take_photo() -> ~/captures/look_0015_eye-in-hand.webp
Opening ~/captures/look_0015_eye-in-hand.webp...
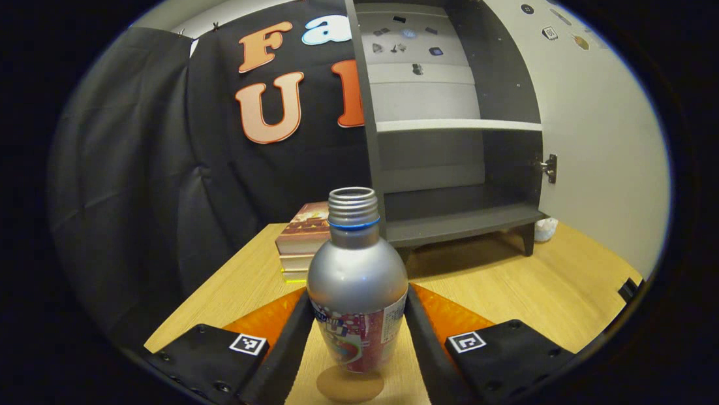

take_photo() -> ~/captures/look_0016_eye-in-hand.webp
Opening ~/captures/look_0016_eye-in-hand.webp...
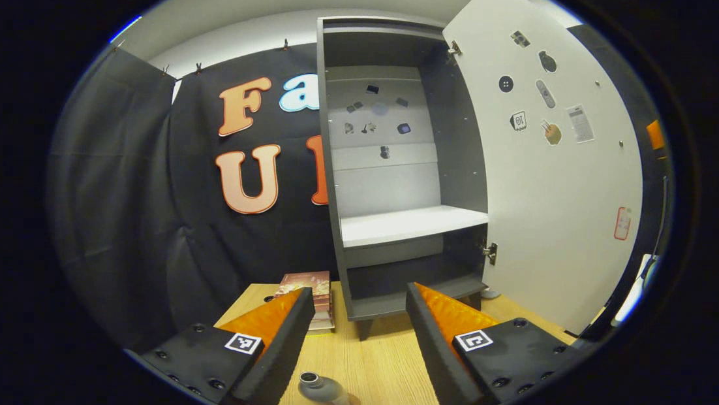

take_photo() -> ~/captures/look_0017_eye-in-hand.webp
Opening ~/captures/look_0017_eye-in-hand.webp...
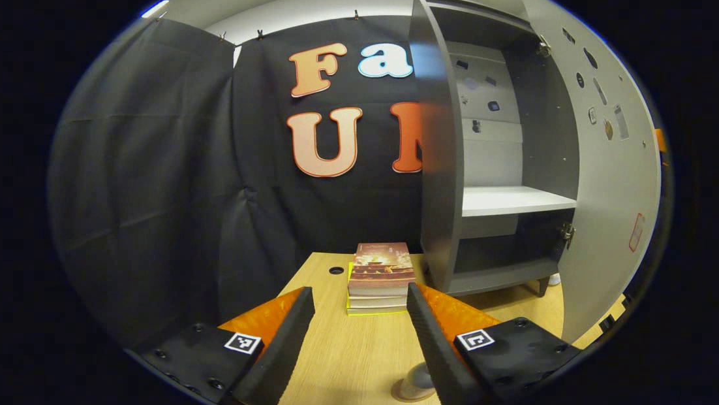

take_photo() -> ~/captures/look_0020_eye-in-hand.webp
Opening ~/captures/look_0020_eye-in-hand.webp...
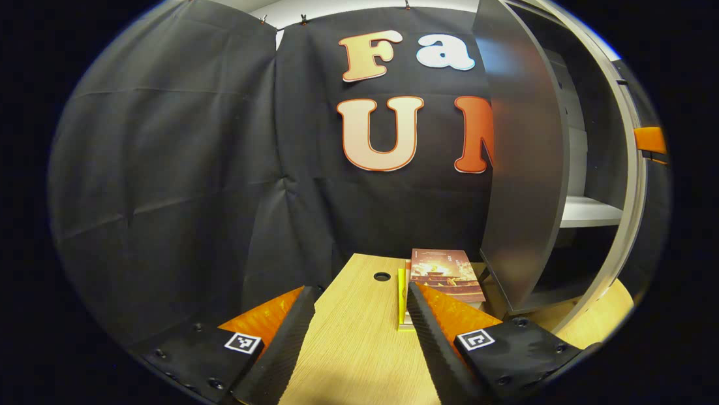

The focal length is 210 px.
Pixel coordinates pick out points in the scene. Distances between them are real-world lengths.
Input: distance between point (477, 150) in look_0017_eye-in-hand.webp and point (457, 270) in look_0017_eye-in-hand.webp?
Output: 42.6 cm.
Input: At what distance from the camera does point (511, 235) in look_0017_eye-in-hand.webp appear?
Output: 54.4 cm.
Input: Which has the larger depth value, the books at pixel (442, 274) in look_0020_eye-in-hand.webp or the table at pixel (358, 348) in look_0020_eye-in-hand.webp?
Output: The books.
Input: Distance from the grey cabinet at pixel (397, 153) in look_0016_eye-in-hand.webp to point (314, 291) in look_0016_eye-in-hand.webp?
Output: 55.7 cm.
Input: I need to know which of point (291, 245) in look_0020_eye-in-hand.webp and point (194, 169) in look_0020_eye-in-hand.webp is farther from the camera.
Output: Point (291, 245) in look_0020_eye-in-hand.webp.
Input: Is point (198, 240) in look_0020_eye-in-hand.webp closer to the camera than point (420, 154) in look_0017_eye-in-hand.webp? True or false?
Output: True.
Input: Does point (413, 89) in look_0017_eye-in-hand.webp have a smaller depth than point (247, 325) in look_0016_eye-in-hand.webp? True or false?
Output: False.
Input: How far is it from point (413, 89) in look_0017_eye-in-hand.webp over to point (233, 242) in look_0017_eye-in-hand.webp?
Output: 105.3 cm.
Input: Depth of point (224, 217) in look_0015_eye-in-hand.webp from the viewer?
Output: 83.0 cm.
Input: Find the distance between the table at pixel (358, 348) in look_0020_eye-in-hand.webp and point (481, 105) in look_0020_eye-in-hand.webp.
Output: 88.2 cm.
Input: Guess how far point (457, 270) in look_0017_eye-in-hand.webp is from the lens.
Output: 42.0 cm.
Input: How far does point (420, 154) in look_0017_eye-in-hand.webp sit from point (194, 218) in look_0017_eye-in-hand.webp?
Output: 90.4 cm.
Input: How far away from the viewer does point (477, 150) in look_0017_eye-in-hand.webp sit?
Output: 57.5 cm.
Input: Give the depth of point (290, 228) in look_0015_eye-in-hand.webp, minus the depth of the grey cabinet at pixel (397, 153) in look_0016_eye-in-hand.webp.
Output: -21.3 cm.
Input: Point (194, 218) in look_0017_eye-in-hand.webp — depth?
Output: 59.0 cm.
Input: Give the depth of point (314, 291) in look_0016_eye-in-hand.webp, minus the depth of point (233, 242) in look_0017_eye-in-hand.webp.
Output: -19.8 cm.
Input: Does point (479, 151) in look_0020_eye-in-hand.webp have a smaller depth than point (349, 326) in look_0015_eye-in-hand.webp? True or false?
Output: False.
